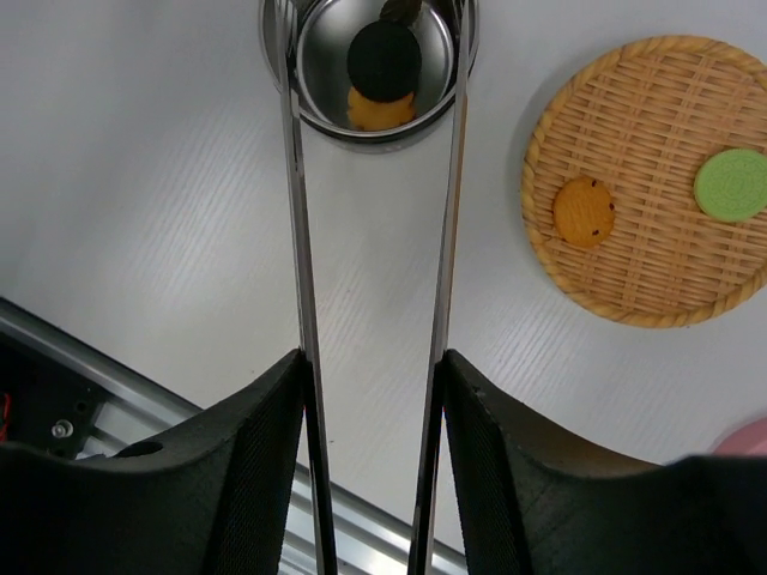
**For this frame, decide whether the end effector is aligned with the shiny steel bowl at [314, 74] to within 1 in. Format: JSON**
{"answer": false}

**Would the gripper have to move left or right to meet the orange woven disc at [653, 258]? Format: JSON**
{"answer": "right"}

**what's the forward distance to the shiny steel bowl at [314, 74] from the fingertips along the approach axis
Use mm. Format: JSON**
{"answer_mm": 223}

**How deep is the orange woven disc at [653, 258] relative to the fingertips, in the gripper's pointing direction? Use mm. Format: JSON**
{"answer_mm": 131}

